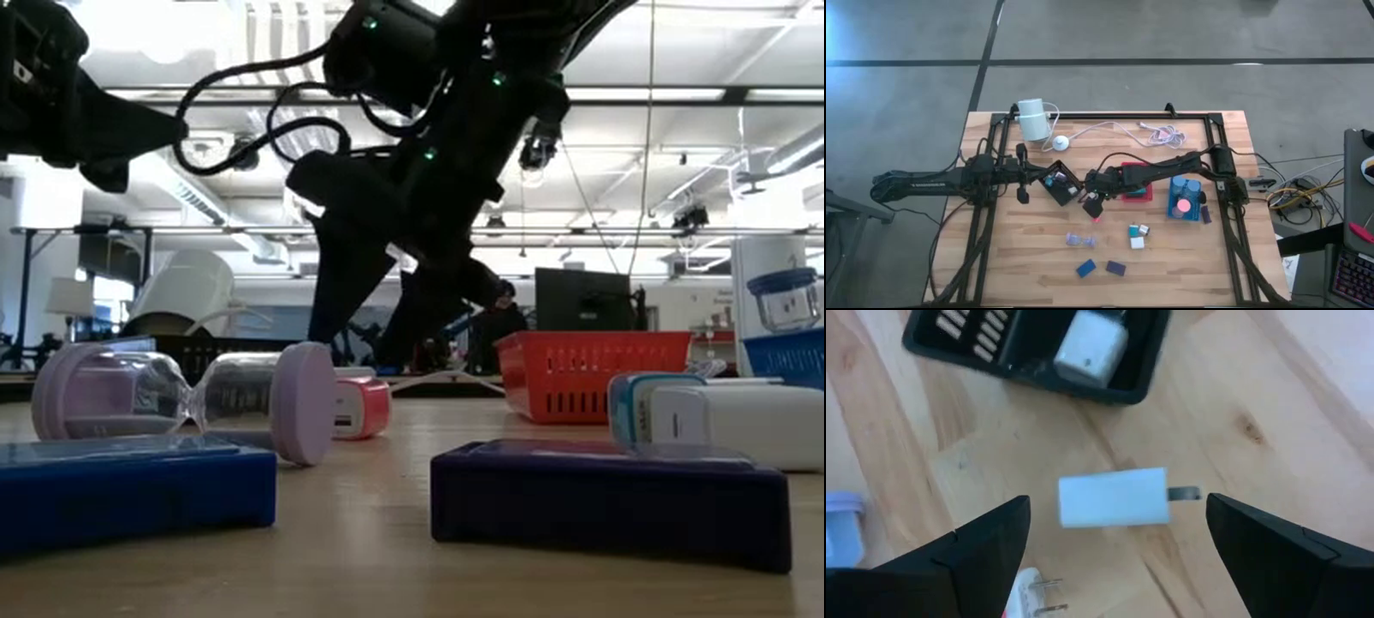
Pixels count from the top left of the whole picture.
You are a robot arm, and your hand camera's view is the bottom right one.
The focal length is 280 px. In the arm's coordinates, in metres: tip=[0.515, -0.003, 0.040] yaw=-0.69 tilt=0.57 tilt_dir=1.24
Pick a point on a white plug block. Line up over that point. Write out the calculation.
White plug block: pixel (1113, 495)
Going straight down, the gripper lands at: (1127, 509)
Offset right in the image ~ -0.006 m
Offset up in the image ~ 0.006 m
Image right, in the arm's axes = (cos(yaw), sin(yaw)) = (cos(-0.69), sin(-0.69)) = (0.771, -0.637)
Image up, in the arm's axes = (-sin(yaw), cos(yaw)) = (0.637, 0.771)
Move = offset right * image right + offset up * image up = -0.006 * (0.771, -0.637) + 0.006 * (0.637, 0.771) = (-0.001, 0.008) m
Target = tip + move = (0.515, -0.003) + (-0.001, 0.008) = (0.514, 0.005) m
Distance to move = sqrt((-0.001)**2 + 0.008**2) = 0.008 m
Lined up before moving (within 0.02 m)? 0.008 < 0.02, so yes
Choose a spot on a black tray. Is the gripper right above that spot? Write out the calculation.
Black tray: pixel (979, 340)
Going straight down, the gripper lands at: (1127, 509)
Offset right in the image ~ -0.082 m
Offset up in the image ~ 0.092 m
Image right, in the arm's axes = (cos(yaw), sin(yaw)) = (cos(-0.69), sin(-0.69)) = (0.771, -0.637)
Image up, in the arm's axes = (-sin(yaw), cos(yaw)) = (0.637, 0.771)
Move = offset right * image right + offset up * image up = -0.082 * (0.771, -0.637) + 0.092 * (0.637, 0.771) = (-0.005, 0.123) m
Target = tip + move = (0.515, -0.003) + (-0.005, 0.123) = (0.510, 0.120) m
Distance to move = sqrt((-0.005)**2 + 0.123**2) = 0.123 m
Lined up (within 0.02 m)? 0.123 >= 0.02, so no
